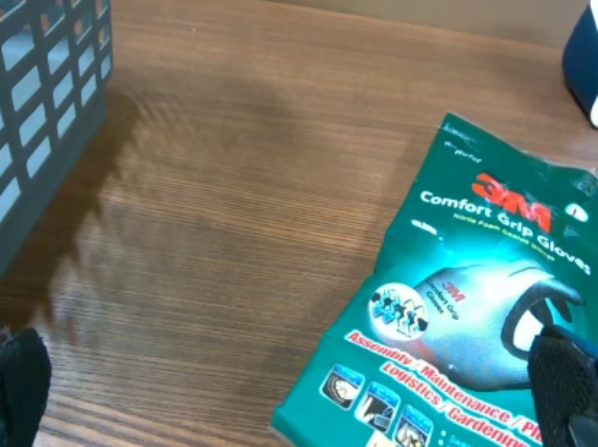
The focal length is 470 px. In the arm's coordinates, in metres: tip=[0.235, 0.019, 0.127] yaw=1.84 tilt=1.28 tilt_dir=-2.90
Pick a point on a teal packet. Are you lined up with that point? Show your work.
Teal packet: at (491, 265)
Where the gripper would land, going straight down: below the image
Offset right in the image ≈ 0.130 m
Offset up in the image ≈ 0.124 m
Image right, in the arm's axes = (cos(yaw), sin(yaw)) = (cos(1.84), sin(1.84)) = (-0.266, 0.964)
Image up, in the arm's axes = (-sin(yaw), cos(yaw)) = (-0.964, -0.266)
Move = offset right × image right + offset up × image up = 0.130 × (-0.266, 0.964) + 0.124 × (-0.964, -0.266) = (-0.154, 0.092) m
Goal = tip + move = (0.235, 0.019) + (-0.154, 0.092) = (0.081, 0.111) m
Length of the move = √((-0.154)² + 0.092²) = 0.179 m
Lined up (within 0.02 m)? 0.179 ≥ 0.02, so no
